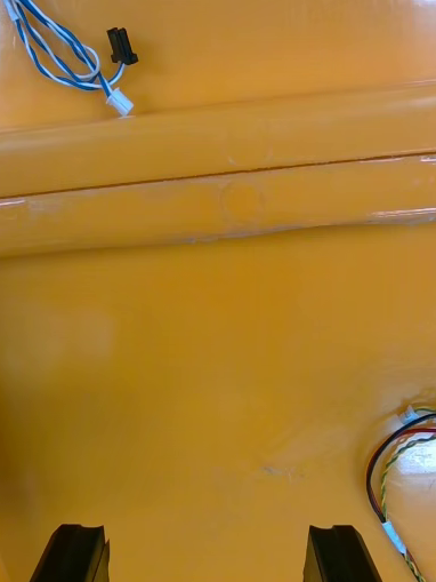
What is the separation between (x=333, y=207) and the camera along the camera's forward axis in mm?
175

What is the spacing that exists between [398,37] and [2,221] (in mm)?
161

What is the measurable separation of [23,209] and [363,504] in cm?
21.2

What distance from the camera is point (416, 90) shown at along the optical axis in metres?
0.165

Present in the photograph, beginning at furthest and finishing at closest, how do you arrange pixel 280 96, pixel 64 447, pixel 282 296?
pixel 64 447
pixel 282 296
pixel 280 96

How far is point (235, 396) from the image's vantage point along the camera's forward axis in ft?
0.677

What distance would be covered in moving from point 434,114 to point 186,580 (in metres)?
0.258

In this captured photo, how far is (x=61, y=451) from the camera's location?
0.715 feet

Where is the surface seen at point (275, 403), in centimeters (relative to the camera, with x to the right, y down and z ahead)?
(2.7, 5.2, 20.7)

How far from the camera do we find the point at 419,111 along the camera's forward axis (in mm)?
164

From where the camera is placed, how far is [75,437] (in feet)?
0.707

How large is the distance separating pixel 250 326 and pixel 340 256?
0.155ft

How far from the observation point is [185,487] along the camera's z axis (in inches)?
8.80

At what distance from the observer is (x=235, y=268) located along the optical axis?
188mm

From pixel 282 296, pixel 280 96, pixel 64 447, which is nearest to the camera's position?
pixel 280 96

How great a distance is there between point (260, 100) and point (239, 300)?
77 millimetres

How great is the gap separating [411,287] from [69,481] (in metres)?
0.189

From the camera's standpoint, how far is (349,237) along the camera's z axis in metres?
0.183

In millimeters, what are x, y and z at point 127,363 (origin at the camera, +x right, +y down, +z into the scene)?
(-41, 33, 202)

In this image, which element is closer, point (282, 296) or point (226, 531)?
point (282, 296)

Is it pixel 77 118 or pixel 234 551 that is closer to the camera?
pixel 77 118

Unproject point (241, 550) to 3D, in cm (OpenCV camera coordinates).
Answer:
(1.3, 14.1, 23.6)

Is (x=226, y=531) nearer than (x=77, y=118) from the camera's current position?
No
